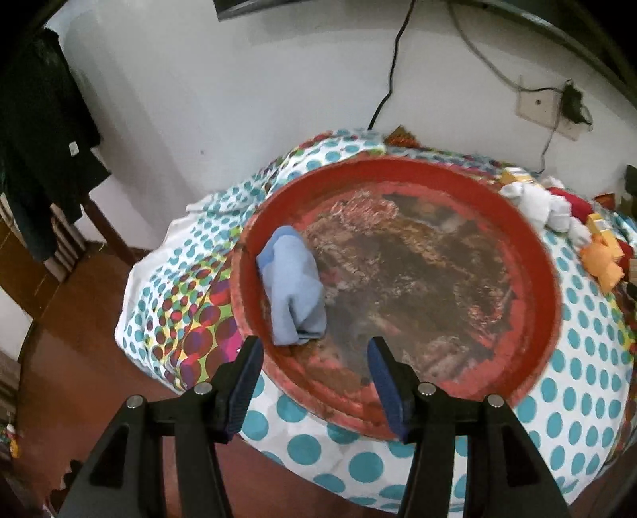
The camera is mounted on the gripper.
1. From this vantage point, how far off is the folded light-blue cloth?
(1) 0.170 m
(2) 0.078 m
(3) 0.016 m
(4) 0.036 m
1
2. Can u tell how long the folded light-blue cloth is
(1) 0.186 m
(2) 0.034 m
(3) 0.060 m
(4) 0.106 m
4
